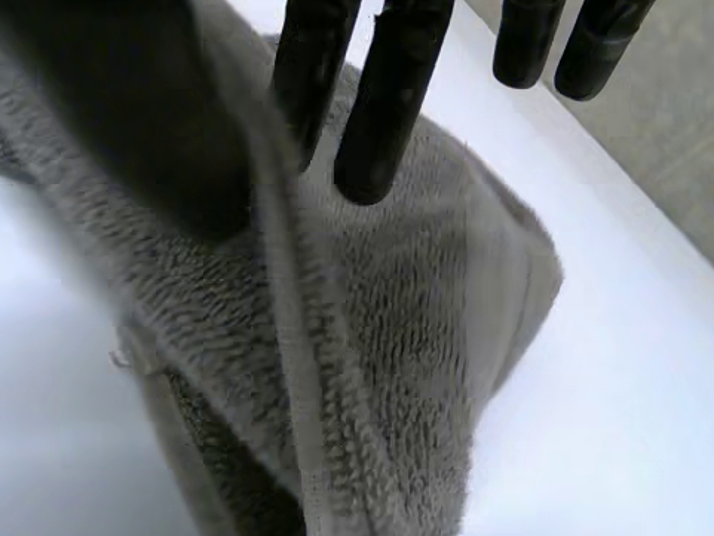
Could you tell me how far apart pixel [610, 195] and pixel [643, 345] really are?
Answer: I get 20.4 cm.
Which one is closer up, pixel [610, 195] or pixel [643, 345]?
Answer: That's pixel [643, 345].
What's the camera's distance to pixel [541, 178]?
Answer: Estimated at 53.4 cm.
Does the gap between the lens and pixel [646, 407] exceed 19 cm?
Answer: yes
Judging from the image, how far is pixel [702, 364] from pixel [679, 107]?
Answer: ~30.8 cm
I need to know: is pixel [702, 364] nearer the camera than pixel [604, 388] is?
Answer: no
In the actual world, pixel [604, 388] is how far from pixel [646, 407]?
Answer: Close to 3.5 cm.
